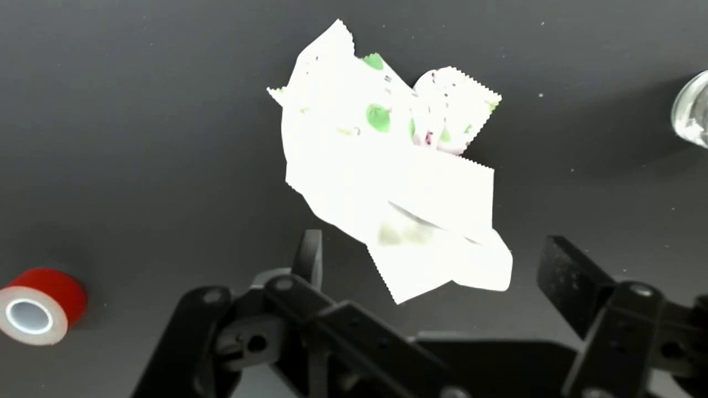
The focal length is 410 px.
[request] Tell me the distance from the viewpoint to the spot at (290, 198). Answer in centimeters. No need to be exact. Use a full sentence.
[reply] From the look of it, the spot at (290, 198) is 28 cm from the camera.
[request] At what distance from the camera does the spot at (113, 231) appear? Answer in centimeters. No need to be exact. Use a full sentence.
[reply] The depth at the spot at (113, 231) is 29 cm.
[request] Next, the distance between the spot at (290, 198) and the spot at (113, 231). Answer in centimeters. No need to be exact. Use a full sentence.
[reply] The 3D distance between the spot at (290, 198) and the spot at (113, 231) comes to 13 cm.
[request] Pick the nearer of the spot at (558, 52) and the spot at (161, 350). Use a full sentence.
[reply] Comparing the spot at (558, 52) and the spot at (161, 350), the smaller distance from the camera belongs to the spot at (161, 350).
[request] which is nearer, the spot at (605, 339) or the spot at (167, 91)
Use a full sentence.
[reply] Between the spot at (167, 91) and the spot at (605, 339), the nearer to the camera turns out to be the spot at (605, 339).
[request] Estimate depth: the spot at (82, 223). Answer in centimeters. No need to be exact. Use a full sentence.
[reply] The depth at the spot at (82, 223) is 29 cm.
